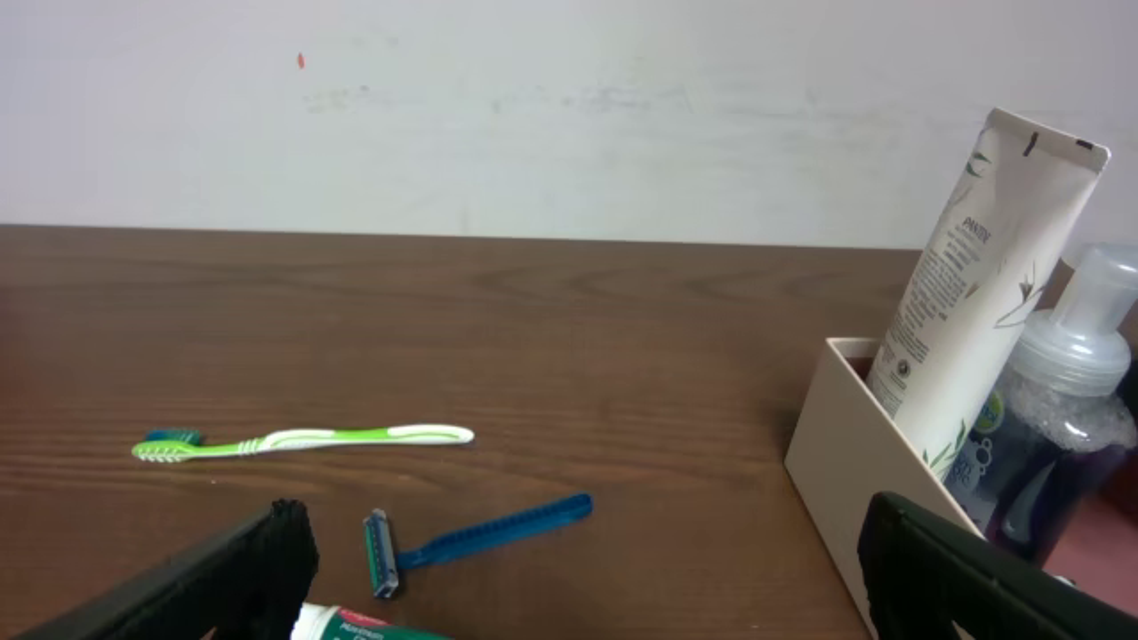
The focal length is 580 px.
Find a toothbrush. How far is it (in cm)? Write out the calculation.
Location: (175, 445)
Edges: (134, 447), (471, 439)
Apparent size = sqrt((471 - 134)^2 + (447 - 439)^2) = 337 px
Actual size: about 19.2 cm
Depth = focal length * actual size / apparent size = 580 * 19.2 / 337 = 33.0 cm
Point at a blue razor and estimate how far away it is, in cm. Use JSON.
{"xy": [468, 541], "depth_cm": 28.9}
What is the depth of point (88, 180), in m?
0.561
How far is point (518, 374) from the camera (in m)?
0.415
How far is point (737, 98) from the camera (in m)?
0.559
